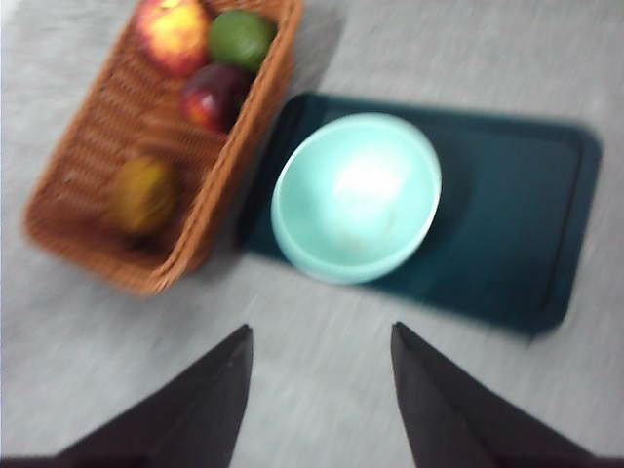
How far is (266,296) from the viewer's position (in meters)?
0.371

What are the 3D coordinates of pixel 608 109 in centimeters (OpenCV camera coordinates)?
(21.8, -9.3, 33.3)

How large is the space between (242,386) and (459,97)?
33.6 centimetres

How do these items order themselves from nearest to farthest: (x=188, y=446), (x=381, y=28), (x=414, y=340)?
(x=188, y=446), (x=414, y=340), (x=381, y=28)

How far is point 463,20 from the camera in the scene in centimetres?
39.9

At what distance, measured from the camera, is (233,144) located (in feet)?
1.188

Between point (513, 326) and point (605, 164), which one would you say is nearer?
point (513, 326)

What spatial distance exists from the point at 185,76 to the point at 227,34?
76mm

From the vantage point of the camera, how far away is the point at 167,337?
0.387 metres

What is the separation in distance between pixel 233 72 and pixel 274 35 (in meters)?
0.053

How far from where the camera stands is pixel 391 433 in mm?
307

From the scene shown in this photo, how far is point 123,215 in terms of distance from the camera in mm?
388

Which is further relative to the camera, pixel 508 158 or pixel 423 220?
pixel 508 158

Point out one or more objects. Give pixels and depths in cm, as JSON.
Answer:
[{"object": "golden oval fruit", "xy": [144, 195], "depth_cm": 37.9}, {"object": "bowl", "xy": [356, 195], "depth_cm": 36.4}, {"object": "dark red fruit", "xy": [216, 97], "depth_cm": 37.9}, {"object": "red-yellow apple", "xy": [174, 32], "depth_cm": 41.3}, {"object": "green fruit", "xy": [241, 36], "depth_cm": 39.2}, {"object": "wicker basket", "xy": [230, 156], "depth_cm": 35.9}]

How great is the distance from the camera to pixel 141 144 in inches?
18.17

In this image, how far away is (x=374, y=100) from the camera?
0.395m

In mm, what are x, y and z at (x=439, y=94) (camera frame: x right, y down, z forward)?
(103, -120, 382)

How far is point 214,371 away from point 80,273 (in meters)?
0.412
